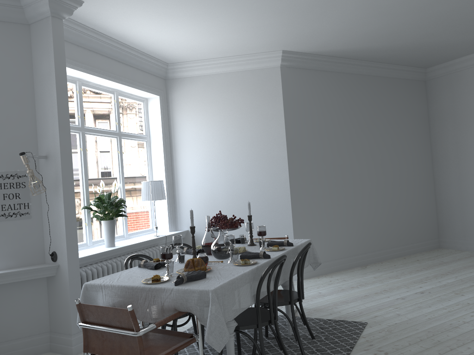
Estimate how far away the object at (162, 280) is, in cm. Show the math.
Edges: (141, 281), (169, 279)
True size ≈ 18.4 cm
Size in the image = √((169 - 141)² + (281 - 279)²) = 28 px
Focal length ≈ 410 px
Distance = focal length · true size / size in the image = 410 · 18.4 / 28 = 269.4 cm
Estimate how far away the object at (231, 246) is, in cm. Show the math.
Edges: (229, 234), (229, 263)
True size ≈ 22.3 cm
Size in the image = 263 - 234 = 29 px
Distance = focal length · true size / size in the image = 410 · 22.3 / 29 = 315.3 cm
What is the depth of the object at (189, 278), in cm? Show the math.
Edges: (174, 281), (206, 273)
True size ≈ 21.2 cm
Size in the image = √((206 - 174)² + (281 - 273)²) = 33 px
Distance = focal length · true size / size in the image = 410 · 21.2 / 33 = 263.4 cm
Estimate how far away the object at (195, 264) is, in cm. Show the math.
Edges: (184, 267), (206, 266)
True size ≈ 16.0 cm
Size in the image = √((206 - 184)² + (267 - 266)²) = 22 px
Distance = focal length · true size / size in the image = 410 · 16.0 / 22 = 298.2 cm
